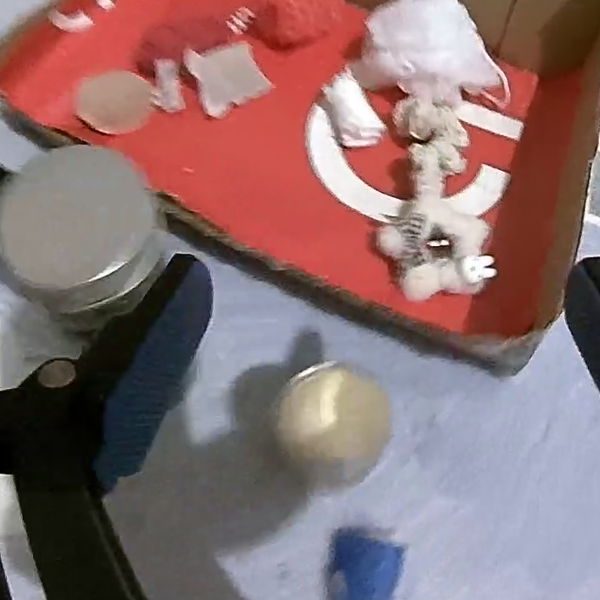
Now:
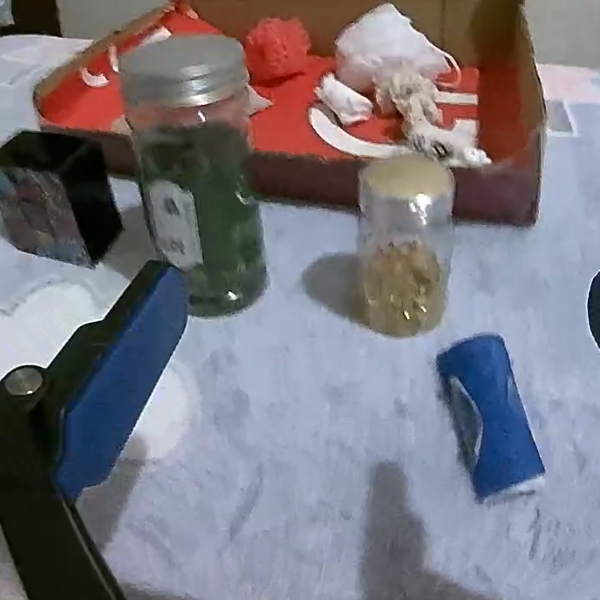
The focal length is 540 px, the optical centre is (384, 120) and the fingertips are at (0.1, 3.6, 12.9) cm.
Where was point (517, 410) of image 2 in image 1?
out of view
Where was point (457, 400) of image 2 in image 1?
[335, 589]
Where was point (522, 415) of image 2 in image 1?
out of view
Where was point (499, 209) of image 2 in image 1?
[475, 359]
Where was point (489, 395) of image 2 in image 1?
out of view
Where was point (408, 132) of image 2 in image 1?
[412, 198]
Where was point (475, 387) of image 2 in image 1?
[353, 591]
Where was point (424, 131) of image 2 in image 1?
[428, 209]
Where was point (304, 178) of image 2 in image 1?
[261, 263]
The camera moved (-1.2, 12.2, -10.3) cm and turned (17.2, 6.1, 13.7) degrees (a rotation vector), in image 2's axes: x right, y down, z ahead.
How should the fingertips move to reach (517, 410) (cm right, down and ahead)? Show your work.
In image 1: out of view, so can't triangulate
Depth ≈ 18.5 cm
Right of the camera ≈ 5.2 cm
Down from the camera ≈ 11.4 cm
From the fingertips = (right, down, depth) − fingertips = (5.2, 11.4, 18.5) − (0.1, 3.6, 12.9) = (5.1, 7.8, 5.6) cm
Would closing now pinch that exact spot? no
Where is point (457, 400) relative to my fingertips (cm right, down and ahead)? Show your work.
In image 1: (335, 589)
Lens distortion: too large to triangulate
Depth ≈ 19.8 cm
Right of the camera ≈ 3.0 cm
Down from the camera ≈ 11.4 cm
From the fingertips = (right, down, depth) − fingertips = (3.0, 11.4, 19.8) − (0.1, 3.6, 12.9) = (2.9, 7.8, 6.9) cm
Would closing now pinch that exact spot? no
